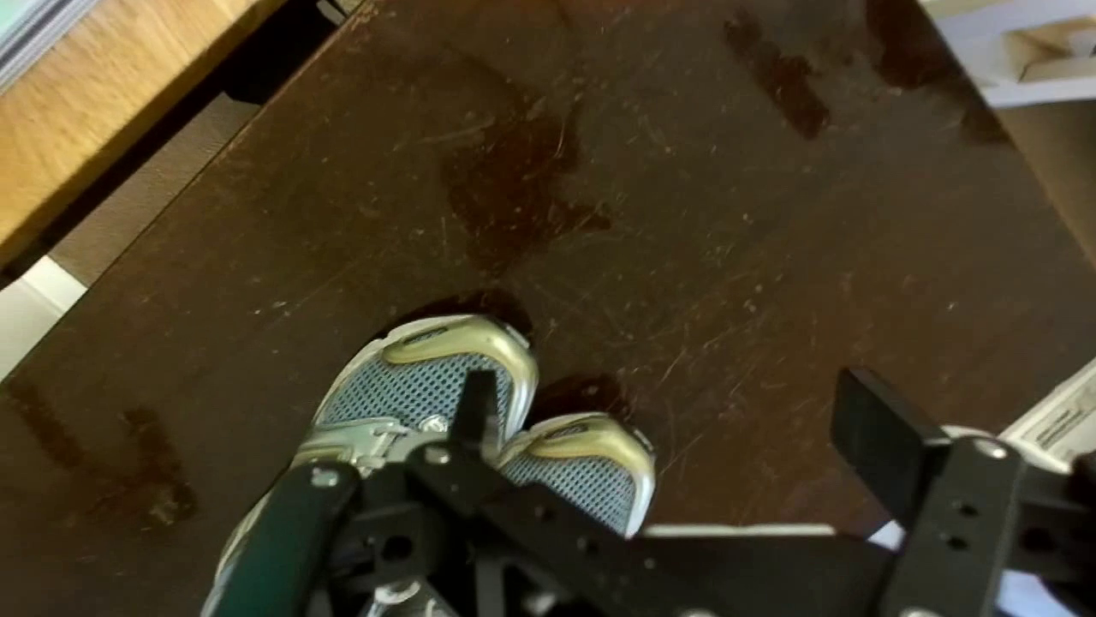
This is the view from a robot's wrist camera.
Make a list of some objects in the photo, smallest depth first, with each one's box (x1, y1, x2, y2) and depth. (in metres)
- gray mesh sneaker: [203, 315, 538, 614], 0.338 m
- gray mesh sneaker: [498, 412, 655, 537], 0.359 m

